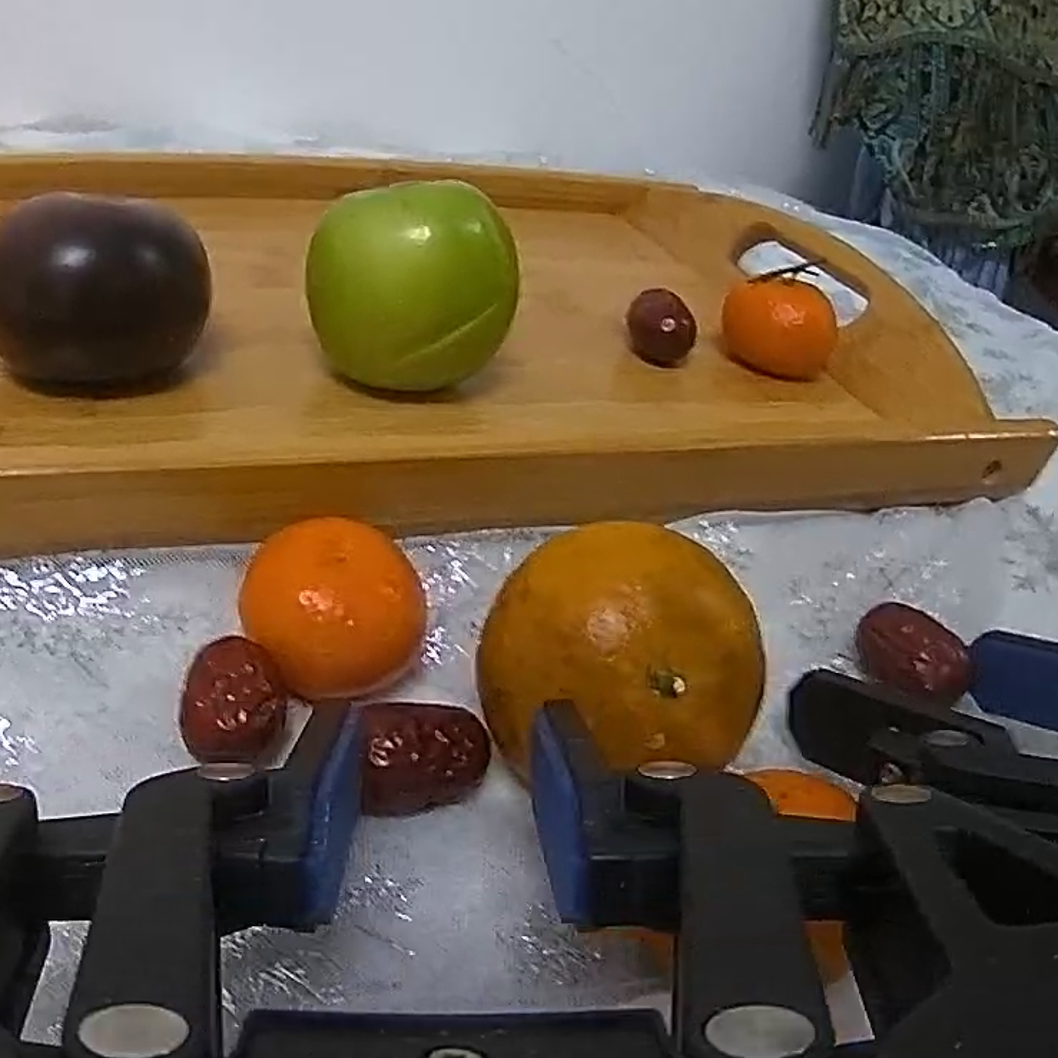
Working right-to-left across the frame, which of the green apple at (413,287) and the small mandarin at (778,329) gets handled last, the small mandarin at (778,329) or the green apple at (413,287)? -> the green apple
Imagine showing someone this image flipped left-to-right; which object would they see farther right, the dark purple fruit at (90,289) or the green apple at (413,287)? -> the dark purple fruit
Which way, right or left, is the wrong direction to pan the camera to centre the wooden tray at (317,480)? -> right
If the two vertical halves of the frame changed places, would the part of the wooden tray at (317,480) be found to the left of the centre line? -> no
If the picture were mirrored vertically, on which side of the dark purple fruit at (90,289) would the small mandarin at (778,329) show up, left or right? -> right
